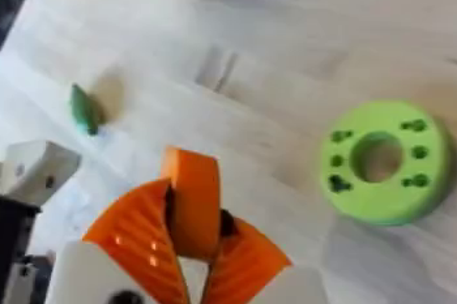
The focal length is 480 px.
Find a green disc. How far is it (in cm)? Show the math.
Location: (392, 200)
Edges: (321, 163), (451, 163)
Span in pixels = 451 - 321 = 130 px
True span ≈ 8.5 cm
Depth = focal length * true span / span in pixels = 480 * 8.5 / 130 = 31.4 cm
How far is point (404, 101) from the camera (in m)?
0.349
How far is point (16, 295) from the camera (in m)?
0.361
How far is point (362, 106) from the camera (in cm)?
35.0
